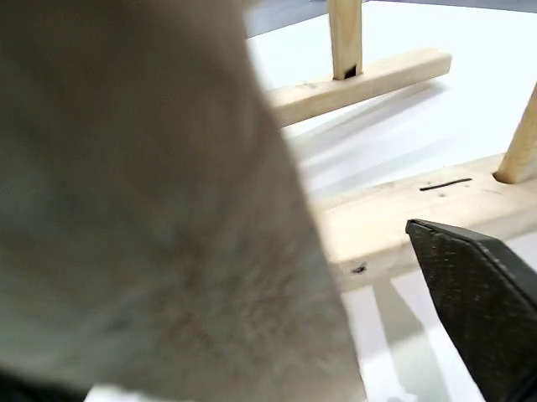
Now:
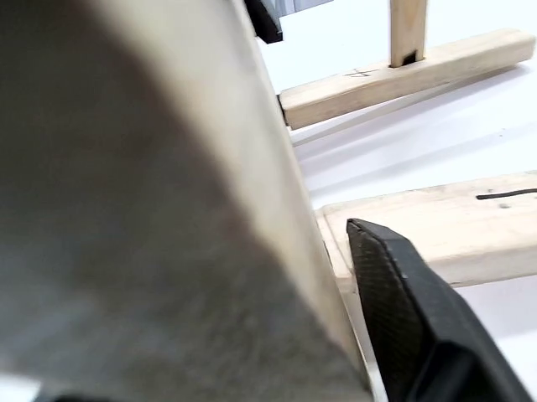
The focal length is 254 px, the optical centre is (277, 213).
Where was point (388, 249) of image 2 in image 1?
on the gripper
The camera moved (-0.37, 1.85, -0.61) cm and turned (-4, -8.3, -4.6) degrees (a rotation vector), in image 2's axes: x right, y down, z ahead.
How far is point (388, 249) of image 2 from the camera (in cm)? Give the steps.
Same point in image 1: it moves with the camera, so can't triangulate
Estimated depth ≈ 6.8 cm
